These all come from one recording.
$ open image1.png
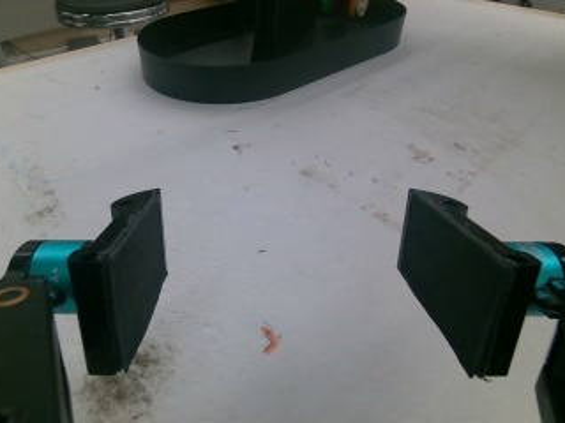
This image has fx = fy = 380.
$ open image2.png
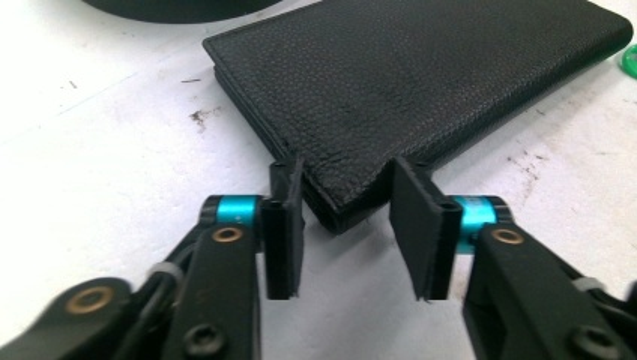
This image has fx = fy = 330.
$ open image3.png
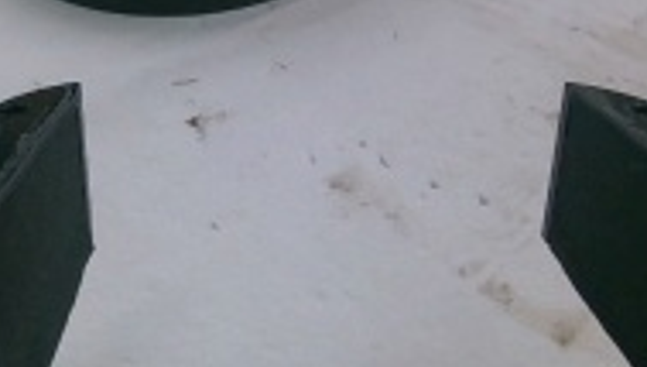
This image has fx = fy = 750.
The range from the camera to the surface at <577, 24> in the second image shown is 6 inches.
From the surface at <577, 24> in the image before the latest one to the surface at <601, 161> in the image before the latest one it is 3 inches.
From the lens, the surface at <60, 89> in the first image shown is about 12 inches away.
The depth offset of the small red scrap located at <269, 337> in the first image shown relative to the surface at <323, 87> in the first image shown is -7 inches.
